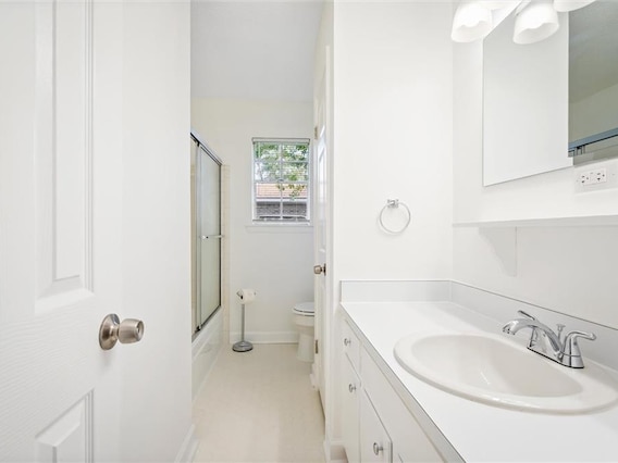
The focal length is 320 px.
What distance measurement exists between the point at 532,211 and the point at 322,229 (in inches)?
45.7

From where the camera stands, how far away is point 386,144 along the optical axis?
5.07 ft

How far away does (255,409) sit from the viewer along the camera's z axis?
2.05 meters

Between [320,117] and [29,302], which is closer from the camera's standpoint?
[29,302]

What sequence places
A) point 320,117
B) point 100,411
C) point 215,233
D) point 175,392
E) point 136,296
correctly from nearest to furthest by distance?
1. point 100,411
2. point 136,296
3. point 175,392
4. point 320,117
5. point 215,233

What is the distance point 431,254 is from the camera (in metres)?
1.56

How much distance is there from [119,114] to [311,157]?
277 cm

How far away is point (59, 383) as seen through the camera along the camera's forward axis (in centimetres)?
50

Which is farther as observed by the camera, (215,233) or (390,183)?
(215,233)

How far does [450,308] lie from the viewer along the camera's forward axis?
56.4 inches

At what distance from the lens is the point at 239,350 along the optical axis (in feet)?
9.89

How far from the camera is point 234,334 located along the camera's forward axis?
324cm

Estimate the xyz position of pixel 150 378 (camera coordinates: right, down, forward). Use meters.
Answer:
(-0.55, 0.52, 1.11)

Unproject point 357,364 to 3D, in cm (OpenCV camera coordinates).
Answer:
(18, 50, 123)

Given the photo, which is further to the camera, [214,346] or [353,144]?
[214,346]

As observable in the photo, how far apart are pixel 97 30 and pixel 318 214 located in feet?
5.98

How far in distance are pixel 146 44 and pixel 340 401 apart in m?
1.69

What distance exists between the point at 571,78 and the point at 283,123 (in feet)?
8.67

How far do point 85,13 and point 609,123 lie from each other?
1.22m

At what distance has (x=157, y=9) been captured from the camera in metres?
1.15

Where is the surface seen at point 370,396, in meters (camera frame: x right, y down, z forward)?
(0.19, 0.53, 1.05)

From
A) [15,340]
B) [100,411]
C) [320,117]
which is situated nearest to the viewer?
[15,340]

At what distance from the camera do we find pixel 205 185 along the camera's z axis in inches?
104
